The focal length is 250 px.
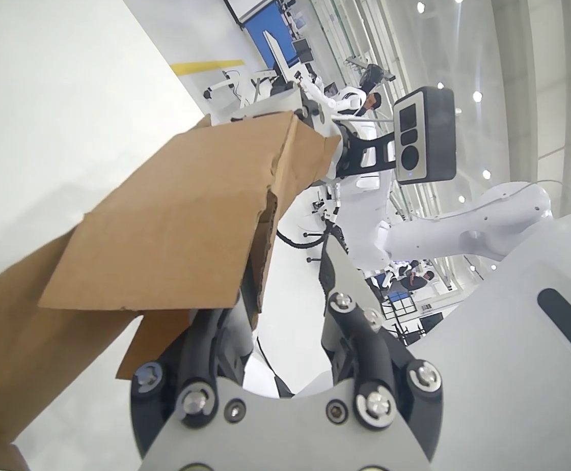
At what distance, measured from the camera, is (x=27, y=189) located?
0.693 feet

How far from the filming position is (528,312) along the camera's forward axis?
0.811 ft

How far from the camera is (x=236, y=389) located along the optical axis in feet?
0.20

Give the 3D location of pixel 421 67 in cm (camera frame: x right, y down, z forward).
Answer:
(288.5, -357.3, 503.2)

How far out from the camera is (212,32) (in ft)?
10.46

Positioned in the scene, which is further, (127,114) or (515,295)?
(127,114)

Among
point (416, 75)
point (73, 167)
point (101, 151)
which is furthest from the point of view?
point (416, 75)

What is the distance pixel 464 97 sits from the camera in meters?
4.59

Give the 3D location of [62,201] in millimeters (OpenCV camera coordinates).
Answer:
(-225, -35, 235)

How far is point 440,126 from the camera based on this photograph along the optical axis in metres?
0.17

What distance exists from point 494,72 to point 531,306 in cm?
561.1

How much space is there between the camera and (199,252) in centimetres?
8.6

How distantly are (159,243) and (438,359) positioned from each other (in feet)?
1.22

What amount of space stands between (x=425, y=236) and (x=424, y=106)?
357 millimetres

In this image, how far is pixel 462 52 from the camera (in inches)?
161.10

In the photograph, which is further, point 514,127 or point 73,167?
point 514,127

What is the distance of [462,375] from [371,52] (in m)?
6.73

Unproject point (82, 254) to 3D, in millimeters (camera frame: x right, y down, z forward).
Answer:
(-79, 8, 92)

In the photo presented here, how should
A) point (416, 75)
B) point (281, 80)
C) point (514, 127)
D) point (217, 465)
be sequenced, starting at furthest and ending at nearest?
point (416, 75)
point (514, 127)
point (281, 80)
point (217, 465)

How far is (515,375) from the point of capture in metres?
0.23

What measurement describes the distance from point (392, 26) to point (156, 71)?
620.0cm

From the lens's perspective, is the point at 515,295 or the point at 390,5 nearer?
the point at 515,295

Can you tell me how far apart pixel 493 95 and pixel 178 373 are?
19.884 ft
